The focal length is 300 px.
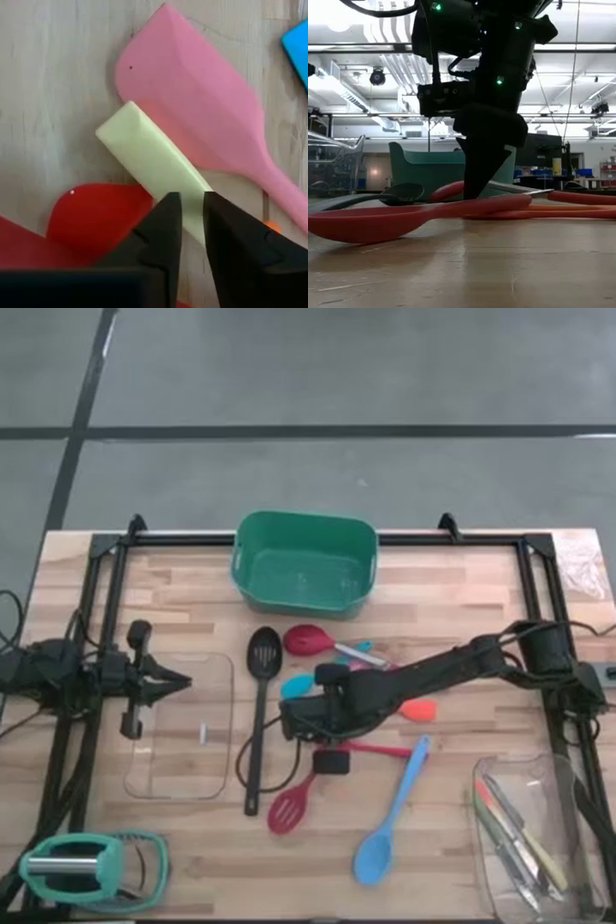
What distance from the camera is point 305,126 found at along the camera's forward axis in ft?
0.405

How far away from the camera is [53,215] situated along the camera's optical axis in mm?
111

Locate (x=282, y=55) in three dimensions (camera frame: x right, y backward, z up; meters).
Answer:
(0.052, -0.120, 0.040)

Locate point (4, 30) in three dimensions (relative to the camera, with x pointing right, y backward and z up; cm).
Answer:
(-5.3, -11.0, 4.4)

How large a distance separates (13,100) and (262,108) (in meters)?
0.096

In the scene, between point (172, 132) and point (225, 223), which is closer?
point (225, 223)

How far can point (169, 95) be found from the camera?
4.32 inches

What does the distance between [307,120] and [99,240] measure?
0.315ft

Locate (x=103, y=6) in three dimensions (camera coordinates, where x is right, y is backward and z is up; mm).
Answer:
(-18, -112, 54)

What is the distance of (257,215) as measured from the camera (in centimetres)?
12.4

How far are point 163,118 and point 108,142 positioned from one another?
0.022m

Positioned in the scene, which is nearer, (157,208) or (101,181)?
(157,208)

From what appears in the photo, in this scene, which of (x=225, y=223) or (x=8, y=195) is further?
(x=8, y=195)

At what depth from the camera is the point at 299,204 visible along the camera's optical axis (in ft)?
0.398

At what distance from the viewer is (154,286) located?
0.141ft

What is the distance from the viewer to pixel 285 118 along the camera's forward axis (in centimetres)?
12.2

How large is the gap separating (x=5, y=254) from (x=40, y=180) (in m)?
0.028

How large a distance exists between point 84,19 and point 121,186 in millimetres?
63

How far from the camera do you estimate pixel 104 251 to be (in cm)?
10.8

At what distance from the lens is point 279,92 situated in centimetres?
12.1

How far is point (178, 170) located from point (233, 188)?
2.9 centimetres
